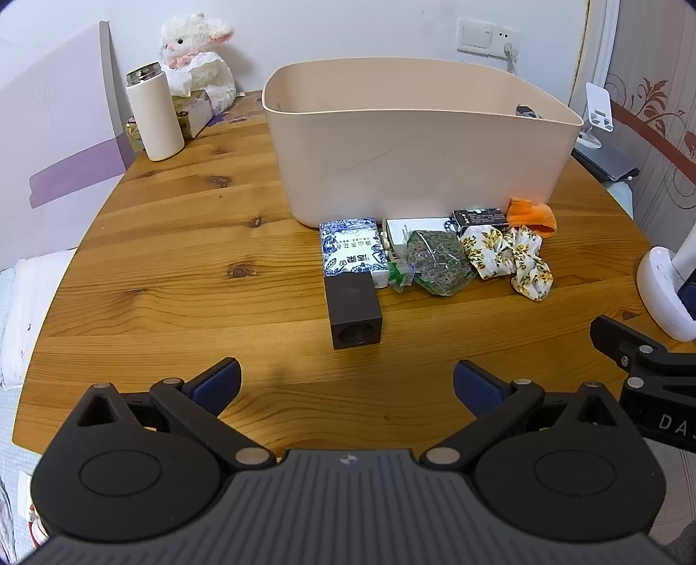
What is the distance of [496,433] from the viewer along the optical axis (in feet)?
0.21

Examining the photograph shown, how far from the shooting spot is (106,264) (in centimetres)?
27.9

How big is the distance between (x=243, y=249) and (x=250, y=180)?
119 millimetres

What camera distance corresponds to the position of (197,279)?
0.26m

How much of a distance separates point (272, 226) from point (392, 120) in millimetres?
151

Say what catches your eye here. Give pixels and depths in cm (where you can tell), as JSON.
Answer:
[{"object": "beige bin", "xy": [417, 152], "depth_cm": 23.9}, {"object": "white bottle", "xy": [155, 115], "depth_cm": 36.3}, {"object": "white box", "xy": [406, 227]}, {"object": "wooden table", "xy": [173, 243], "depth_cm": 29.4}, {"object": "blue-and-white patterned box", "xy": [353, 251], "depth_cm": 24.6}, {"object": "small black box", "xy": [480, 220], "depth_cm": 26.9}]

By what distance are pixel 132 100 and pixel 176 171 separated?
139mm

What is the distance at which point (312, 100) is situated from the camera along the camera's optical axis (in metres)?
0.37

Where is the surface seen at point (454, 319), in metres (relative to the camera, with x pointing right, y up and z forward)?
(0.078, -0.027, 0.230)

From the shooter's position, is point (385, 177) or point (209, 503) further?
point (385, 177)

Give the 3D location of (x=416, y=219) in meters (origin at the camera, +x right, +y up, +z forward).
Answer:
(0.060, 0.057, 0.284)

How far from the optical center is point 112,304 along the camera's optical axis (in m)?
0.25

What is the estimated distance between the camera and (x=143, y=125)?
1.207 feet

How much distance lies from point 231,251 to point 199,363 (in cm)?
11.3

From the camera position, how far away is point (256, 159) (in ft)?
1.28

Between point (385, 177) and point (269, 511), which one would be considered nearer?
point (269, 511)

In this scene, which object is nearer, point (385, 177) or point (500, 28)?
point (385, 177)

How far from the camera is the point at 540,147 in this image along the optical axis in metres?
0.23
